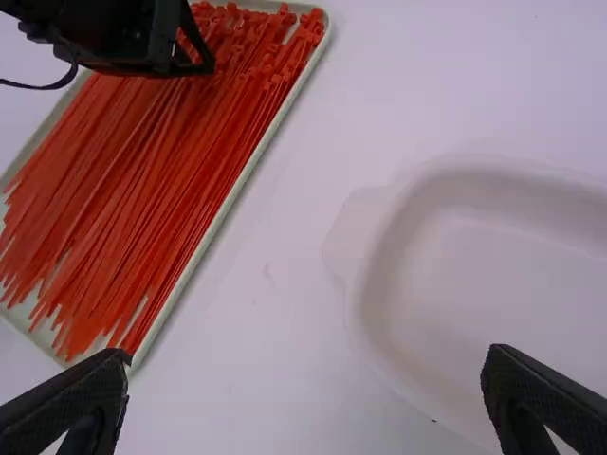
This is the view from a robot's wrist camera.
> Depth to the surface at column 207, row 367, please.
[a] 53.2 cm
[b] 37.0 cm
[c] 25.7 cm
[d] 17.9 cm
c
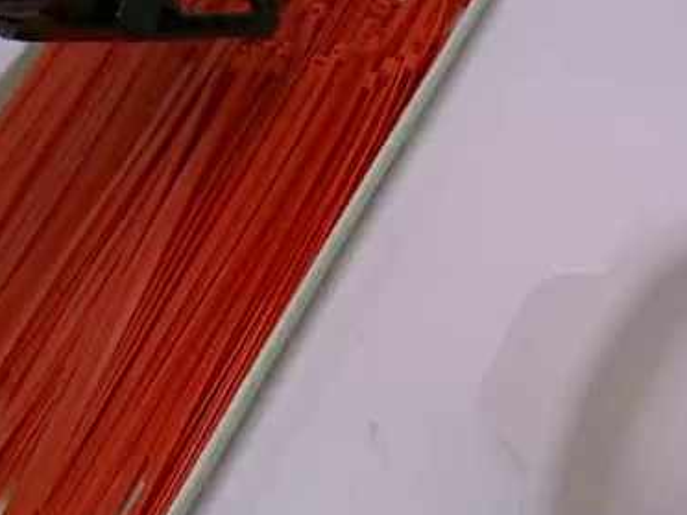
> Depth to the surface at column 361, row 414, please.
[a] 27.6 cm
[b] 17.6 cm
a
